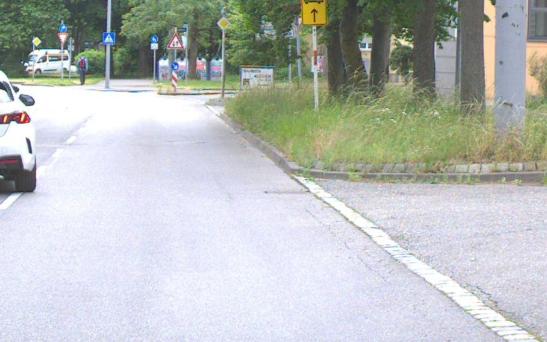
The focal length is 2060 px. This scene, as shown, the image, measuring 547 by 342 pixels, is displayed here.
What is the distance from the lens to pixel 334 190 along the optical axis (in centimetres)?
2450

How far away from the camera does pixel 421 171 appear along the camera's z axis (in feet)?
86.4

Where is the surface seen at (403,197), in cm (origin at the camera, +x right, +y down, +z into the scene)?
(146, 29, 2329)

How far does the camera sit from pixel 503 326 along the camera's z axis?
40.3ft

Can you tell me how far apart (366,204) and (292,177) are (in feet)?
17.8

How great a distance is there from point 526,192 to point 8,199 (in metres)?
5.95

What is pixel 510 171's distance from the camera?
25.9m

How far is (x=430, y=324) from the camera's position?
1237 centimetres

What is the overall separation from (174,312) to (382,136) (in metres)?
15.6

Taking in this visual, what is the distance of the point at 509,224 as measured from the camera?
62.4ft

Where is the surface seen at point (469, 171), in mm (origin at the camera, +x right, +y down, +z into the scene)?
(2456, 2, 26053)

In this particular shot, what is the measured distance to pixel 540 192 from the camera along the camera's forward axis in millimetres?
23871

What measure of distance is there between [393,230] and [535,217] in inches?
60.5

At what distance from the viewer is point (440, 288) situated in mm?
14462

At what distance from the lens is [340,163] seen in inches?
1077

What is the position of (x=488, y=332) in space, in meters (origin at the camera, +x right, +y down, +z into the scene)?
(1.24, 0.92, 12.01)

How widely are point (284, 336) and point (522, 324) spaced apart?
153 centimetres

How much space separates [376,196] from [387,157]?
3531mm
